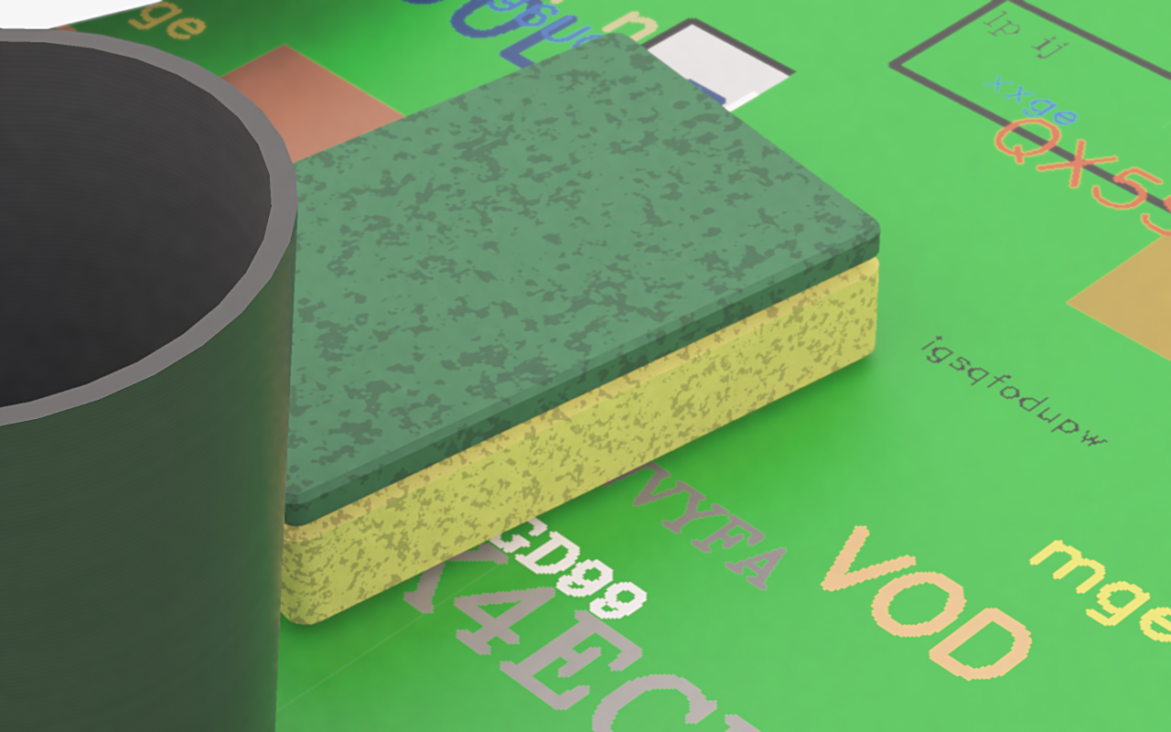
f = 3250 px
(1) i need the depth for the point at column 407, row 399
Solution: approx. 0.466 m
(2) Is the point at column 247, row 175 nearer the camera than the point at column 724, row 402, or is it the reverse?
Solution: the point at column 247, row 175
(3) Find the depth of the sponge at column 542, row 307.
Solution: approx. 0.482 m
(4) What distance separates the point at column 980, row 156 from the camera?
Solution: approx. 0.555 m
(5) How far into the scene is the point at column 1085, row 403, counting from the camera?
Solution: approx. 0.503 m
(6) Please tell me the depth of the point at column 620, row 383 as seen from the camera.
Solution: approx. 0.479 m
